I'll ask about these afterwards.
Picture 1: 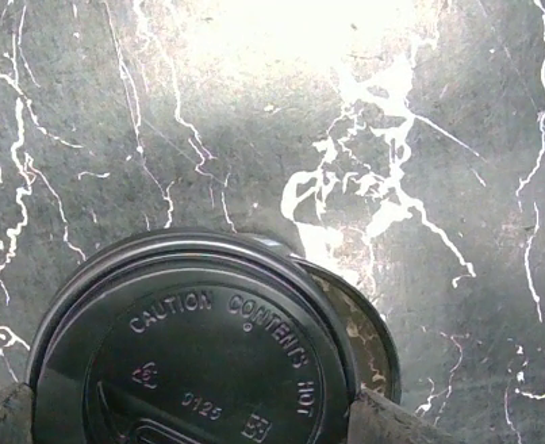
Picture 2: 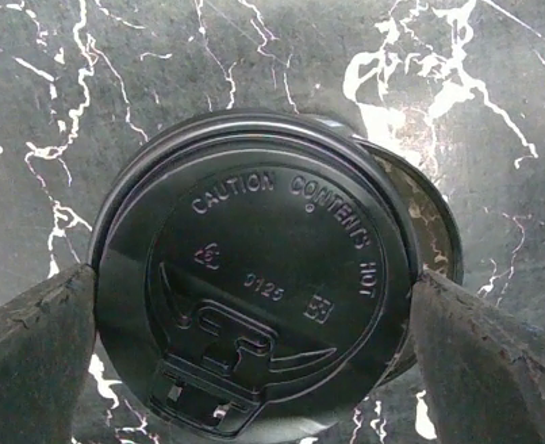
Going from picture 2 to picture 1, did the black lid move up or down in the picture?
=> Down.
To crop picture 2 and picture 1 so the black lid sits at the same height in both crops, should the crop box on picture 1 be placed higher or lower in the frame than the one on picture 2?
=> Lower.
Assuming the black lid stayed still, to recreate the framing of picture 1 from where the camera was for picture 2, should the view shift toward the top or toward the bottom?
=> Toward the top.
